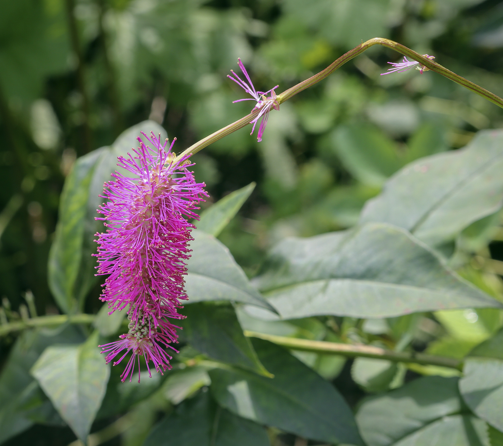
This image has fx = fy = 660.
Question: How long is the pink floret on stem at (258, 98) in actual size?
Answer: 2.2 cm end to end.

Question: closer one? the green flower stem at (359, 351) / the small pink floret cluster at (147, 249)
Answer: It looks like the small pink floret cluster is nearer.

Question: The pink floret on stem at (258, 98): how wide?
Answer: Looks like 1.2 cm.

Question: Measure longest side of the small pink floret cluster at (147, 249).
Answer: That's around 6.3 cm.

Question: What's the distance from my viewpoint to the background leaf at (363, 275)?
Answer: The depth is 21.2 cm.

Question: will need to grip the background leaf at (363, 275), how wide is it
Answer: About 2.9 cm.

